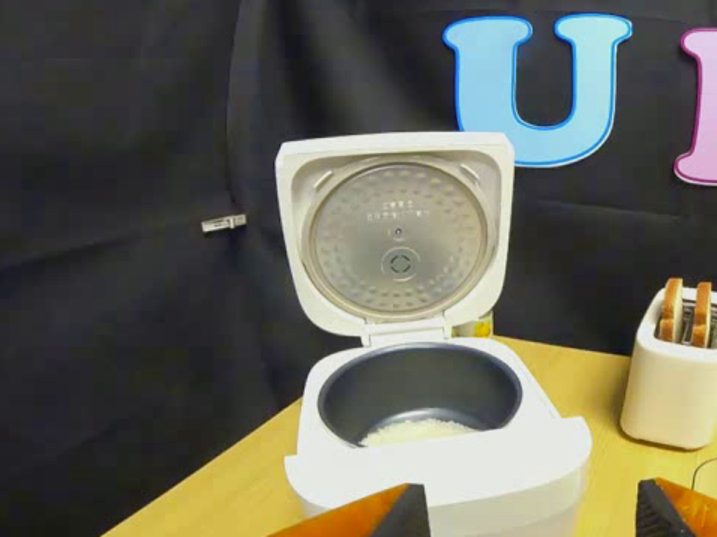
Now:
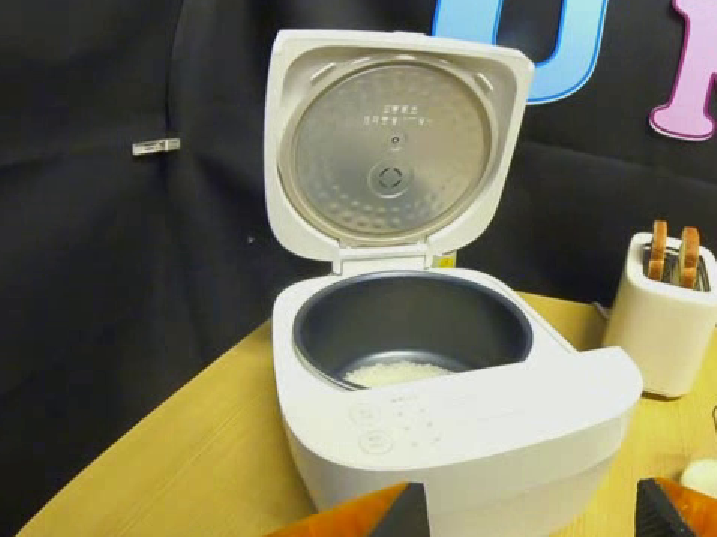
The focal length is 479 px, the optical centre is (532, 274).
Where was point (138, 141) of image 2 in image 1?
[207, 219]
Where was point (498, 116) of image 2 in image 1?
[489, 200]
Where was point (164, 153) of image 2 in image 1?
[231, 229]
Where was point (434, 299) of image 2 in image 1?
[443, 367]
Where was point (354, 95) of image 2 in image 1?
[353, 197]
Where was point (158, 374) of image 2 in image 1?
[239, 421]
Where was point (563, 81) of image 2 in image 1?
[582, 141]
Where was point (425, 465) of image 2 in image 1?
hidden
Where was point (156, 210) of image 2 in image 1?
[230, 281]
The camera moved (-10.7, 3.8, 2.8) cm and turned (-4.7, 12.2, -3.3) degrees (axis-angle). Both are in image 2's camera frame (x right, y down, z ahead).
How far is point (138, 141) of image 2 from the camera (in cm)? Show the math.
In image 1: (207, 219)
Lens distortion: too large to triangulate
Estimated depth ≈ 62.1 cm
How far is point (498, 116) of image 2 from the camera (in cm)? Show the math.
In image 1: (489, 200)
Lens distortion: too large to triangulate
Estimated depth ≈ 43.2 cm
